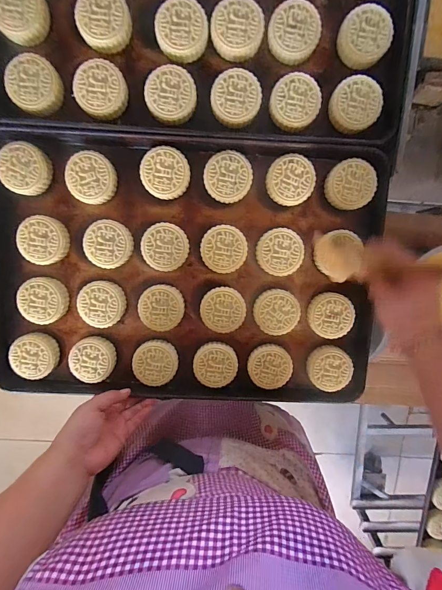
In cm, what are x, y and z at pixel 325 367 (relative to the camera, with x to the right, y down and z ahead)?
(17.0, 11.9, 51.1)

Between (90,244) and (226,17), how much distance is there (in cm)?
36.8

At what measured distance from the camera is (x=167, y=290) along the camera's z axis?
1.625 ft

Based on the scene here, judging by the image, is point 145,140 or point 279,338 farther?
point 279,338

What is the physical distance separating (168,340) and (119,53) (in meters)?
0.434

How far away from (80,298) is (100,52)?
1.166ft

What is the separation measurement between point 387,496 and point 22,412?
5.233ft

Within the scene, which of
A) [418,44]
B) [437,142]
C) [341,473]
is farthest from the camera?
[341,473]

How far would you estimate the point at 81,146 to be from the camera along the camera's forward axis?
47.5 cm

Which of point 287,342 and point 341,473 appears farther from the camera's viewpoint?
point 341,473

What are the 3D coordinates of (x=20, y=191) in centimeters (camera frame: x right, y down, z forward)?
(-29.2, -15.0, 47.6)

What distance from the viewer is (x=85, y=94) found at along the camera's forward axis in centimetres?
45.2

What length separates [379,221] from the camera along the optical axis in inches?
19.15

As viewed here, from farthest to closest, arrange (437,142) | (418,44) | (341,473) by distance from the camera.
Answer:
(341,473)
(437,142)
(418,44)

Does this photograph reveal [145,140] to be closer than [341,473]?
Yes

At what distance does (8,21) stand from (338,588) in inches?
27.38

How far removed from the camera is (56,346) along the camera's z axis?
52.5cm

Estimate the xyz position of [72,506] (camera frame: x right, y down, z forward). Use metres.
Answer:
(-0.176, 0.251, 0.380)

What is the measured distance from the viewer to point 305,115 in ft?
1.497

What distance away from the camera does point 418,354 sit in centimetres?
36.7

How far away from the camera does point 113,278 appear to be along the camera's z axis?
51.5cm

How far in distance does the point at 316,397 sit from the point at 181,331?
255mm

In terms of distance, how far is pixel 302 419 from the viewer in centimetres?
138.1
